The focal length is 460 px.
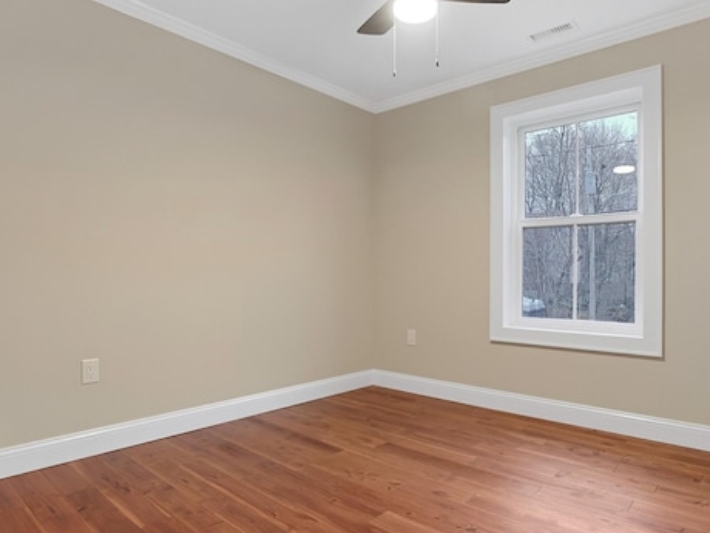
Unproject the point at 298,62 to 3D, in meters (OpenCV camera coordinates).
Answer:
(-0.40, -1.49, 3.47)

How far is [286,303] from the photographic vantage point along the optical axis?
3.53 m

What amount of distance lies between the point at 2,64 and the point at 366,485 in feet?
8.80

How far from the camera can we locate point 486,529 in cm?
170

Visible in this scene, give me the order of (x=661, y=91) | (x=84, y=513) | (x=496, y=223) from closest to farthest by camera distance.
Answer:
(x=84, y=513)
(x=661, y=91)
(x=496, y=223)

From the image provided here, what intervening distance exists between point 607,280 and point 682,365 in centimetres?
70

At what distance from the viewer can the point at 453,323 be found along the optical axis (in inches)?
143

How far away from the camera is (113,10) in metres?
2.73

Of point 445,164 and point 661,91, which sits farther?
point 445,164

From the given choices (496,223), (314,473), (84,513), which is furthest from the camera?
(496,223)

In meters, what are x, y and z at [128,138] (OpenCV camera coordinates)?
(-1.30, -0.73, 2.78)

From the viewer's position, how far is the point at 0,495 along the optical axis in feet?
6.94

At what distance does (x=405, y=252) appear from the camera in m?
3.98

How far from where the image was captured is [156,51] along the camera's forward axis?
2.91 metres

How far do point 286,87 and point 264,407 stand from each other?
7.87 ft

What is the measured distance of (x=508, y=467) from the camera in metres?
2.28

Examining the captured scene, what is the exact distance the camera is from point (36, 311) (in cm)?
242

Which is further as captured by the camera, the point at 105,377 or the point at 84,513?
the point at 105,377

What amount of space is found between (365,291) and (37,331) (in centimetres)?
244

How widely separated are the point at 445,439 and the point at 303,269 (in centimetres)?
170

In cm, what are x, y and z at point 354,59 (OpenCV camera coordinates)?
(1, -149, 340)

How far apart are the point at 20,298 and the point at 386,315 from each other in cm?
261

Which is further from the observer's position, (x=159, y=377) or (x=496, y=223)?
(x=496, y=223)
